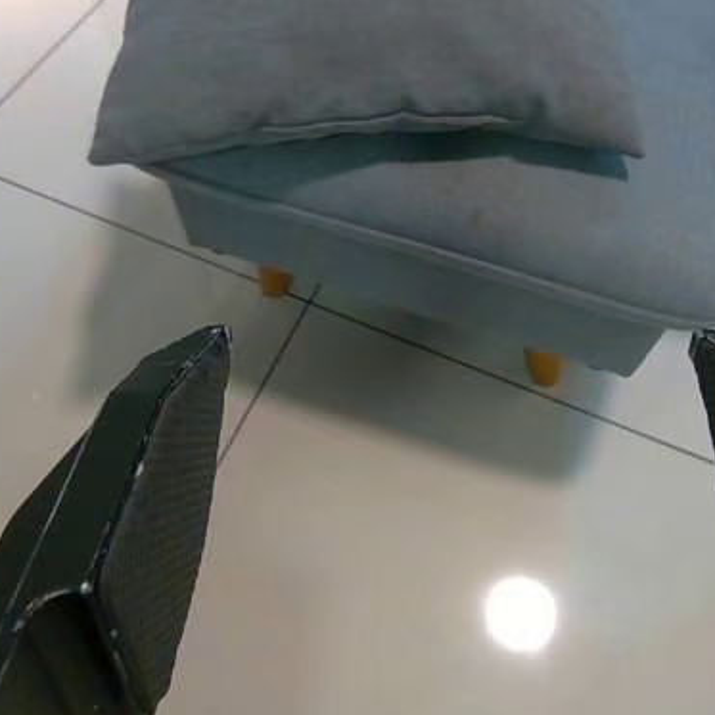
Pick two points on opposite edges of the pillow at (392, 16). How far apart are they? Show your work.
True size ≈ 33.6 cm
Edges: (126, 22), (602, 13)
Size in pixels = √((602 - 126)² + (22 - 13)²) = 476 px
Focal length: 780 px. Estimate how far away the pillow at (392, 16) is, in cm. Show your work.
Distance from the camera = focal length · true size / size in pixels = 780 · 33.6 / 476 = 55.1 cm
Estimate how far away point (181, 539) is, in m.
0.09
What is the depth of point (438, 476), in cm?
81.3
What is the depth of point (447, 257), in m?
0.55
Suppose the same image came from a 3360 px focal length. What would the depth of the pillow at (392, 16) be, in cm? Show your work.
Distance from the camera = focal length · true size / size in pixels = 3360 · 33.6 / 476 = 237.2 cm
